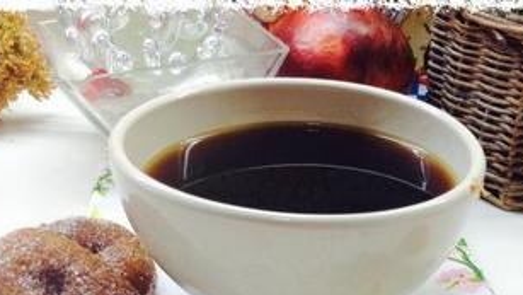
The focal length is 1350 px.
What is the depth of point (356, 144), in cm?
53.5
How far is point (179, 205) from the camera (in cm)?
45.7
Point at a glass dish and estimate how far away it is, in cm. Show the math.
Position in the image: (150, 55)
Edge pixels: (48, 58), (287, 48)
Span in pixels = √((287 - 48)² + (58 - 48)²) = 239 px
Real span ≈ 12.8 cm
Depth = focal length × real span / span in pixels = 1350 × 12.8 / 239 = 72.3 cm
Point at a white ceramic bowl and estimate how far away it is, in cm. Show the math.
Position in the image: (293, 253)
Edge pixels: (123, 198), (457, 236)
Span in pixels = √((457 - 123)² + (236 - 198)²) = 336 px
Real span ≈ 11.8 cm
Depth = focal length × real span / span in pixels = 1350 × 11.8 / 336 = 47.4 cm
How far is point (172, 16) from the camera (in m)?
0.74
